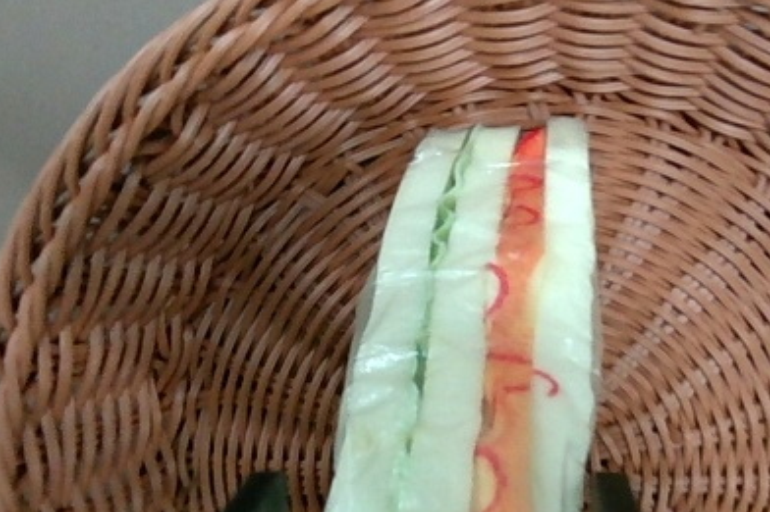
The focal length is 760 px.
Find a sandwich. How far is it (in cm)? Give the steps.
Location: (466, 448)
Endpoints: (339, 417), (594, 421)
Size in pixels = √((594 - 339)² + (421 - 417)²) = 255 px
True size ≈ 5.1 cm
Depth = focal length × true size / size in pixels = 760 × 5.1 / 255 = 15.2 cm
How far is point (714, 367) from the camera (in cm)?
23.3
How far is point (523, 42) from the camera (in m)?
0.20
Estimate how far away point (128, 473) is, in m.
0.22
